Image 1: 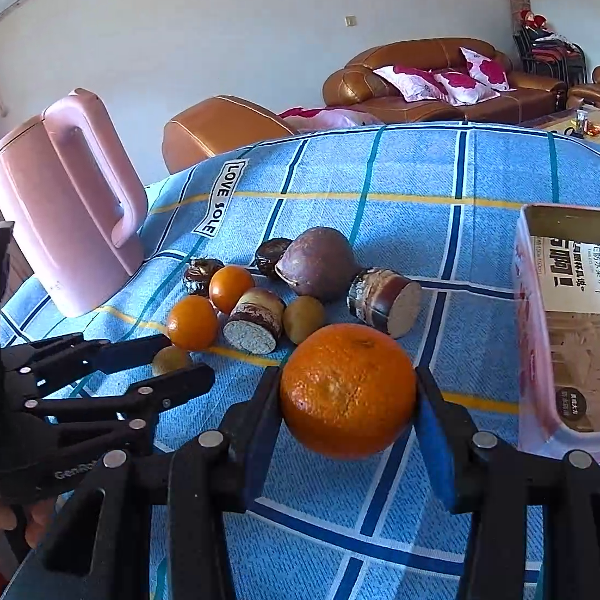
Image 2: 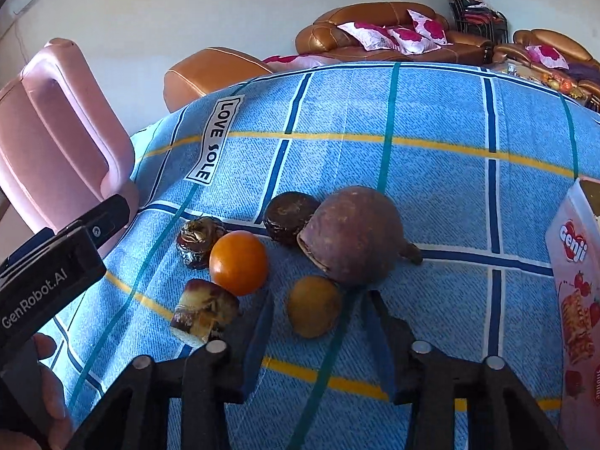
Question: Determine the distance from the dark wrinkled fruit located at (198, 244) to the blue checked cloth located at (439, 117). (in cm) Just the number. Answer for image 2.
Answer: 18.8

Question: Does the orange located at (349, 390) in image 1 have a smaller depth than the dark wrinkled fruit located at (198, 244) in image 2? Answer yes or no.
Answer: yes

